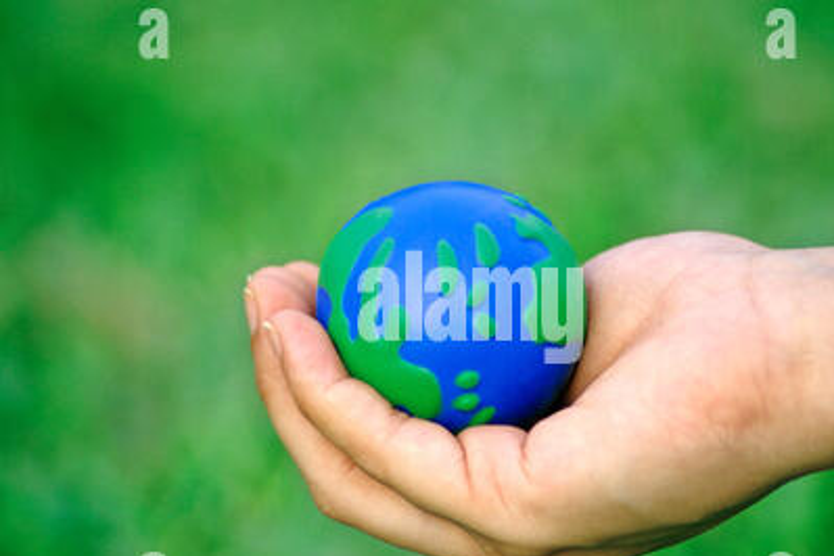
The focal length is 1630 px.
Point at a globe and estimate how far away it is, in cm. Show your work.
Position in the image: (454, 304)
Endpoints: (329, 245), (575, 362)
Span in pixels = √((575 − 329)² + (362 − 245)²) = 272 px
Real span ≈ 6.3 cm
Distance from the camera = focal length × real span ÷ span in pixels = 1630 × 6.3 ÷ 272 = 37.8 cm
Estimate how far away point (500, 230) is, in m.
0.380
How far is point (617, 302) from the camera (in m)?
0.406
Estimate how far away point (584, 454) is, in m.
0.348
